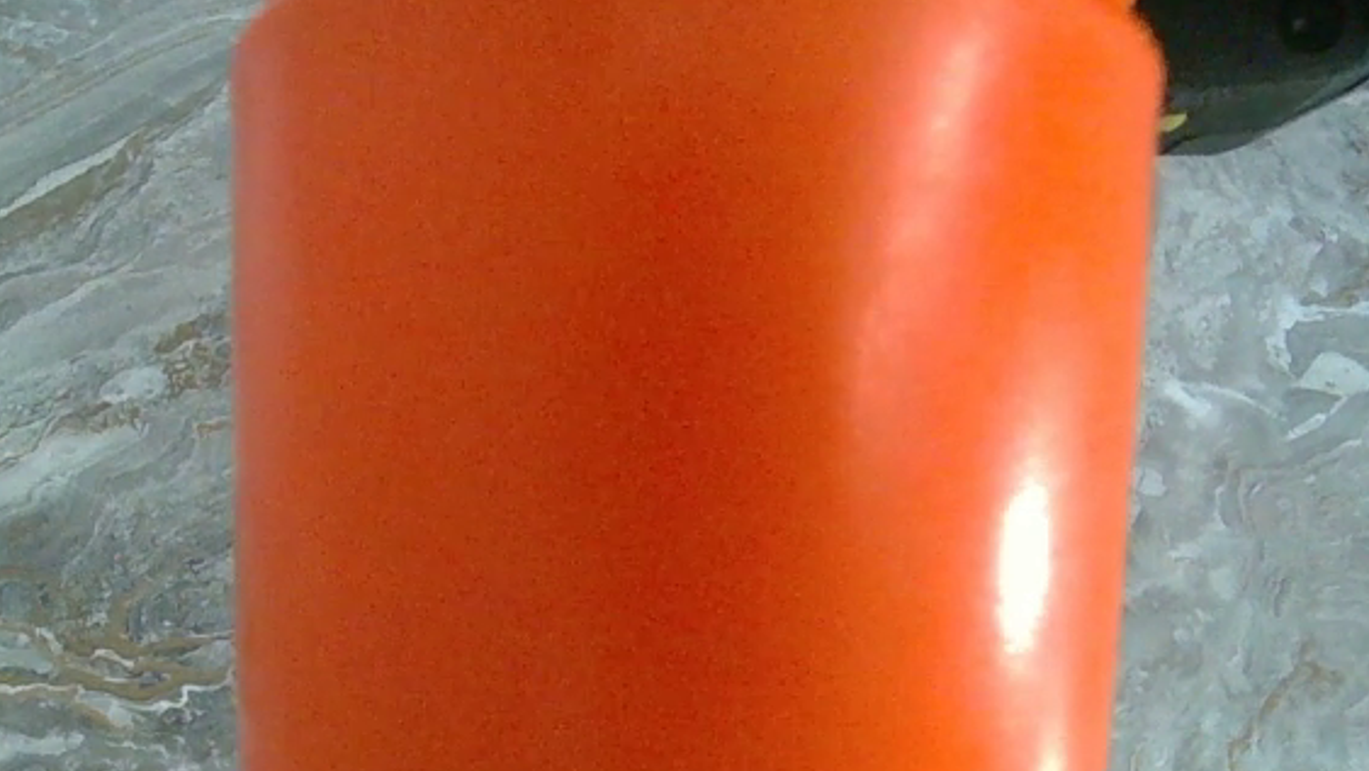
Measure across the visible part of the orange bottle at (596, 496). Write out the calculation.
Real span ≈ 5.2 cm
Opposite edges: (241, 496), (1124, 496)
Span in the image = 1124 - 241 = 883 px
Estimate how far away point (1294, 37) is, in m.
0.08
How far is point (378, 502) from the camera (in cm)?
5.0
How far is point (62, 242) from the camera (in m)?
0.29
